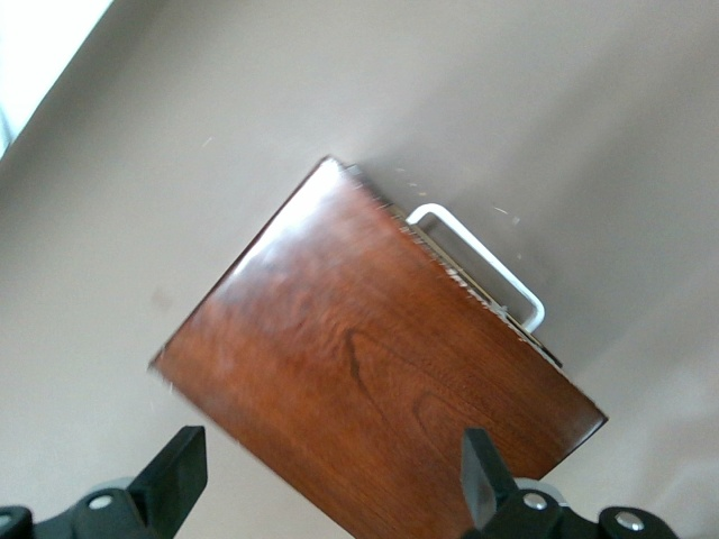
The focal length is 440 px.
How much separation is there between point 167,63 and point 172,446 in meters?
0.56

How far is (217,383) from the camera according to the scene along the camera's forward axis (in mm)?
401

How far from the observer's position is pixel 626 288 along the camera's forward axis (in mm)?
568

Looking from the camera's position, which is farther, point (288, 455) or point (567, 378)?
point (288, 455)

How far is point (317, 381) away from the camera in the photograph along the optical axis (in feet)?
1.30

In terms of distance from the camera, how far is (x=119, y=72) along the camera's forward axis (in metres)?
0.55

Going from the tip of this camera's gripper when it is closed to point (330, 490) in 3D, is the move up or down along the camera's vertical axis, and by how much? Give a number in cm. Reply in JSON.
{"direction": "down", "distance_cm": 14.6}

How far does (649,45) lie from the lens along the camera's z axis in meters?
0.51

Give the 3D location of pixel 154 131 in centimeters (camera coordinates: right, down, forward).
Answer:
(-27.3, -18.6, 56.6)

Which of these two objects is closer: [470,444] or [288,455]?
[470,444]

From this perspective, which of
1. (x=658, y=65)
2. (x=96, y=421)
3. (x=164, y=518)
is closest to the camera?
(x=164, y=518)

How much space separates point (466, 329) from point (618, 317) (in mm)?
319

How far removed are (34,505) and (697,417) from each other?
3.292 ft

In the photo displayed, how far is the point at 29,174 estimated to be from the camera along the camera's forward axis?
1.922 feet

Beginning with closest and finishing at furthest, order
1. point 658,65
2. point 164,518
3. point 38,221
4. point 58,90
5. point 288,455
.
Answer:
1. point 164,518
2. point 288,455
3. point 658,65
4. point 58,90
5. point 38,221

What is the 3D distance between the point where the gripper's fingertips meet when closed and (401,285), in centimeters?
22.0

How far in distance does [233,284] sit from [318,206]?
0.10m

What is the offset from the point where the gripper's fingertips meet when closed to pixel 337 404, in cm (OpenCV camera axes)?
(-1.3, 5.7, 23.5)

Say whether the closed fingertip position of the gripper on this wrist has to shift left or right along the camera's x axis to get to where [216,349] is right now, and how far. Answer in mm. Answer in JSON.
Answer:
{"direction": "left", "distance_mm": 123}

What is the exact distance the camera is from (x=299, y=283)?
1.243 feet

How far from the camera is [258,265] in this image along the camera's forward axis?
0.38 m

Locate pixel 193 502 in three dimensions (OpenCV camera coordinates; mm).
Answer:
(-54, 73, 139)

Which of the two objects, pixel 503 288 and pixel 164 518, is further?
pixel 503 288

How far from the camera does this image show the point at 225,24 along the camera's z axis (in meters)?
0.54

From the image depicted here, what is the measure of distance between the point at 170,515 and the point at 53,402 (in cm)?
68.2

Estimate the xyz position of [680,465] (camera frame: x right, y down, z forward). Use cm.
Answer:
(44.8, 27.0, 61.0)

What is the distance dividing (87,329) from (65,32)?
1.288 feet
